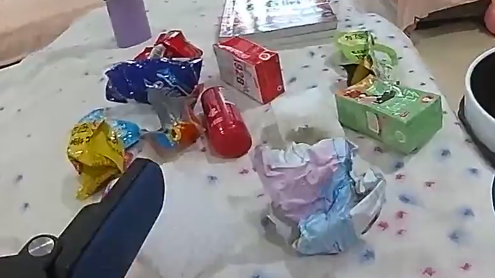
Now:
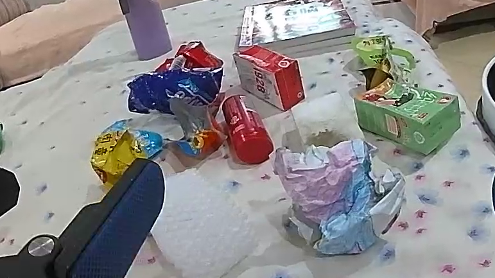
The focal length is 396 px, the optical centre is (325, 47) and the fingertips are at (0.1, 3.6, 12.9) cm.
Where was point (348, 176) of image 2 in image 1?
[329, 175]
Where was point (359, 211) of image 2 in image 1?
[339, 211]
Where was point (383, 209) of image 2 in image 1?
[364, 209]
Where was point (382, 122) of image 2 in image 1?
[363, 120]
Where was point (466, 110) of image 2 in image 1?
[448, 109]
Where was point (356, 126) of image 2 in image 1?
[336, 123]
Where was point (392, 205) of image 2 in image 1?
[373, 205]
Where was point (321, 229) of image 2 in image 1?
[300, 228]
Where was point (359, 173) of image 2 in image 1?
[340, 172]
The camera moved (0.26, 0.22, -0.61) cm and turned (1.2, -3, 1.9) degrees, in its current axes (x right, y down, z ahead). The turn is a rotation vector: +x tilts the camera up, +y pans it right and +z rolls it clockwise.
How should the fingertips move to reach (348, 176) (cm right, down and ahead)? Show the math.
Same point in image 1: (329, 175)
Lens distortion: small
Corrected for the turn = (329, 175) rotated by (-1.2, 3, -1.9) degrees = (354, 184)
Parallax in y = 184 − 176 = 8 px, too small to triangulate
Depth ≈ 22.3 cm
Right of the camera ≈ 1.4 cm
Down from the camera ≈ 7.5 cm
Offset = (right, down, depth) − fingertips = (1.4, 7.5, 22.3) − (0.1, 3.6, 12.9) = (1.3, 3.9, 9.4) cm
Between the fingers? no
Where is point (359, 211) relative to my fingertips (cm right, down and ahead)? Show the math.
Same point in image 1: (339, 211)
Lens distortion: too large to triangulate
Depth ≈ 21.4 cm
Right of the camera ≈ 1.9 cm
Down from the camera ≈ 9.4 cm
Offset = (right, down, depth) − fingertips = (1.9, 9.4, 21.4) − (0.1, 3.6, 12.9) = (1.8, 5.8, 8.5) cm
Between the fingers? no
